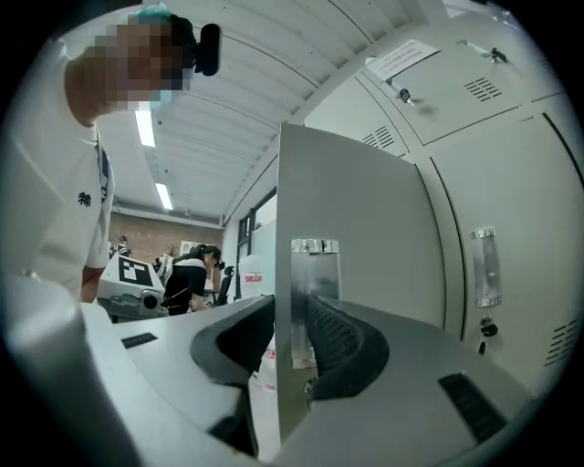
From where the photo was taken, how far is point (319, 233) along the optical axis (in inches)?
4.79

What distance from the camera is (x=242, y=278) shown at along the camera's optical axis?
1413 mm

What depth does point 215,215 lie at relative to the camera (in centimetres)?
411.2

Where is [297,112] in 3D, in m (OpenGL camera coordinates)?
(0.070, 1.386, -1.311)

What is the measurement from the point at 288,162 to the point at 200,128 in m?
2.146

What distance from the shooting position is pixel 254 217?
3145mm

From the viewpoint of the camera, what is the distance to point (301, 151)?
0.438 ft

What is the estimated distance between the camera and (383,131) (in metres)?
0.247

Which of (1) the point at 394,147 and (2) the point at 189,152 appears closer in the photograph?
(1) the point at 394,147

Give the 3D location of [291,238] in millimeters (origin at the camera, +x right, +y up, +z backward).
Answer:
(0, -6, -117)

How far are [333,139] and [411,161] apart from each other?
193 millimetres

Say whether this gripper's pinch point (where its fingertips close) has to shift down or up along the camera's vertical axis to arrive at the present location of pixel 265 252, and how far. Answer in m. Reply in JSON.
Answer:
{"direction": "down", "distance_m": 0.312}

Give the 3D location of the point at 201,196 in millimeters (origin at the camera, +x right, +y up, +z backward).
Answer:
(-2208, 856, -2959)

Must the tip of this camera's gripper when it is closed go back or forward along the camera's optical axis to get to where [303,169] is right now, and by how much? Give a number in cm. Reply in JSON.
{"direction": "forward", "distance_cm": 2.4}

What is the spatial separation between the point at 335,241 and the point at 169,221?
485.3cm

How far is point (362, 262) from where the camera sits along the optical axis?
0.124 m

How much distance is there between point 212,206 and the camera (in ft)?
11.538

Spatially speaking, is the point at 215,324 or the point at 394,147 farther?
the point at 394,147

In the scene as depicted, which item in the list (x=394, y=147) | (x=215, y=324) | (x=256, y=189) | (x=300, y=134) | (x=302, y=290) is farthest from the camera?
(x=256, y=189)

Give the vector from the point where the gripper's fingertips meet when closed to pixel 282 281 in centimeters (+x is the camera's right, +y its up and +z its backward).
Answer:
(-0.1, 1.2, -0.2)

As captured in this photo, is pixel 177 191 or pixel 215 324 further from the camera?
pixel 177 191

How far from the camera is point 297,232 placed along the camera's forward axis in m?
0.119

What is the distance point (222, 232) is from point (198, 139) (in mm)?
3148

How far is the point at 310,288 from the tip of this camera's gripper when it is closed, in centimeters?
2.4

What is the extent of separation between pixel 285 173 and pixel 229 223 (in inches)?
160.47

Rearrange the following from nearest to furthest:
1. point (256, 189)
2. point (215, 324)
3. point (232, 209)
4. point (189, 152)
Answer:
point (215, 324) < point (189, 152) < point (256, 189) < point (232, 209)

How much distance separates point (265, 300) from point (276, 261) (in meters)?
0.032
